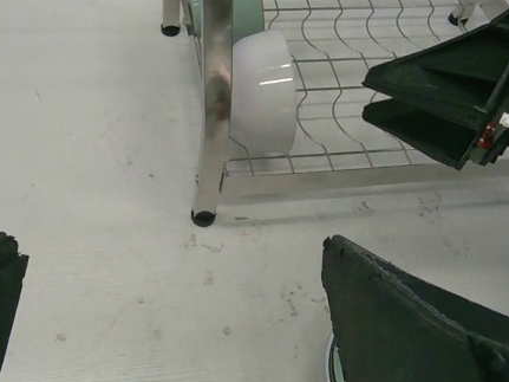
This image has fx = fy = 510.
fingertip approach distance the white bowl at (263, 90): 0.238 meters
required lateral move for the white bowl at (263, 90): right
